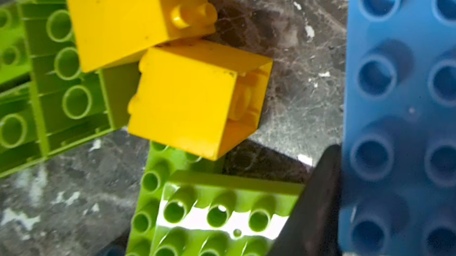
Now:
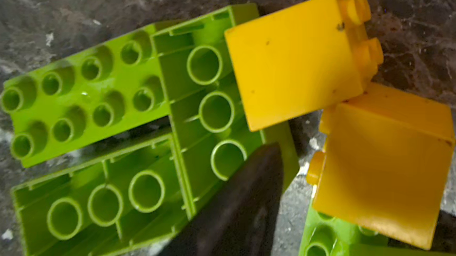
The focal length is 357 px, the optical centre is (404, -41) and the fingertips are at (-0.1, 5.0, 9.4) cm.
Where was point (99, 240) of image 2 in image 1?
out of view
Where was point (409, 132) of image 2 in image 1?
[201, 67]
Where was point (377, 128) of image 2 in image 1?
[178, 66]
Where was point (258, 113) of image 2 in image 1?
[89, 58]
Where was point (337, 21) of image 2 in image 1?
out of view
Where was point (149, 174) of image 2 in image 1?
[14, 116]
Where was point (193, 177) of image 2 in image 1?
[47, 117]
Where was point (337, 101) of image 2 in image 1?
[149, 45]
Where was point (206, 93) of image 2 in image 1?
[61, 49]
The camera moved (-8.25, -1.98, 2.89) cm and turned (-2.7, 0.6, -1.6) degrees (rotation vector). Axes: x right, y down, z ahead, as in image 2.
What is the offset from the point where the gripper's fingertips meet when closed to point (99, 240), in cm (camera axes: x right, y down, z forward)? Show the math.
Match in image 1: out of view, so can't triangulate
Estimated depth ≈ 13.2 cm
Right of the camera ≈ -11.3 cm
Down from the camera ≈ 9.8 cm
From the fingertips = (right, down, depth) - fingertips = (-11.3, 9.8, 13.2) - (-0.1, 5.0, 9.4) = (-11.2, 4.8, 3.8) cm
Between the fingers? no
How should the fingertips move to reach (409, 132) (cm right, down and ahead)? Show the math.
Match in image 1: (201, 67)
Lens distortion: small
With the camera's turn undone = (201, 67) rotated by (2.7, -0.6, 1.6) degrees = (196, 44)
Disparity in x = 196 - 409 = -213 px
Pixels from centre = 196 - 404 = -208 px
Depth = (focal length × move right - pixels from centre × move ahead) / disparity = (357 × (-8.25) - (-208) × 2.89) / (-213) = (-2945.25 - (-601.12)) / (-213) = -2344.13 / (-213) = 11.0 cm
Right of the camera ≈ 0.2 cm
Down from the camera ≈ 5.0 cm
From the fingertips = (right, down, depth) - fingertips = (0.2, 5.0, 11.0) - (-0.1, 5.0, 9.4) = (0.3, 0.0, 1.6) cm
Between the fingers? maybe
